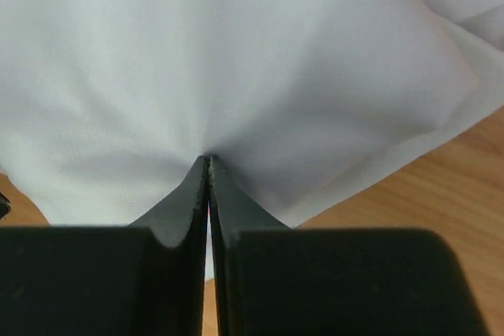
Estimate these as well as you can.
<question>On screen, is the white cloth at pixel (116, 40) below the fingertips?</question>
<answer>No.</answer>
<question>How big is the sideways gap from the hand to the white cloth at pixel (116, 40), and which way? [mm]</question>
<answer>38 mm left or so.</answer>
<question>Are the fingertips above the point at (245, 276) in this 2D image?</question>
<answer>Yes.</answer>
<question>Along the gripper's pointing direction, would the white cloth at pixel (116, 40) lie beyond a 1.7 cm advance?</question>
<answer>Yes.</answer>
